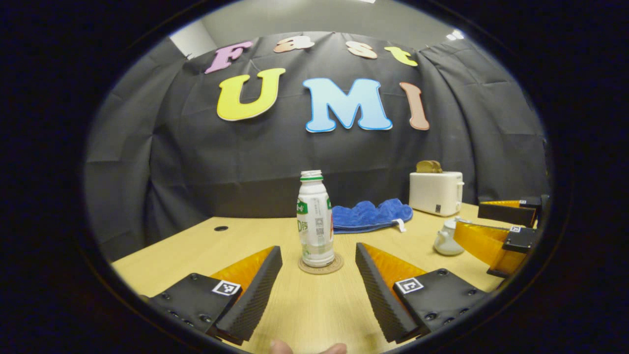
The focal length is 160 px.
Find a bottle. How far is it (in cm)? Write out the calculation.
Location: (315, 226)
Endpoints: (297, 220), (331, 217)
Apparent size = sqrt((331 - 297)**2 + (220 - 217)**2) = 34 px
Real size ~ 6.0 cm
Depth = focal length * real size / apparent size = 160 * 6.0 / 34 = 28.2 cm
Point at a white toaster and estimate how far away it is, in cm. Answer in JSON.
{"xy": [435, 191], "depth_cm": 44.7}
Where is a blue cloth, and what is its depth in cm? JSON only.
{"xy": [365, 218], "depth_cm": 44.0}
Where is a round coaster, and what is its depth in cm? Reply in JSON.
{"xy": [332, 267], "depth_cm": 27.0}
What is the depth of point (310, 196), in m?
0.256
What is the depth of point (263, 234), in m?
0.473
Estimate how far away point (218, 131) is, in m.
0.595
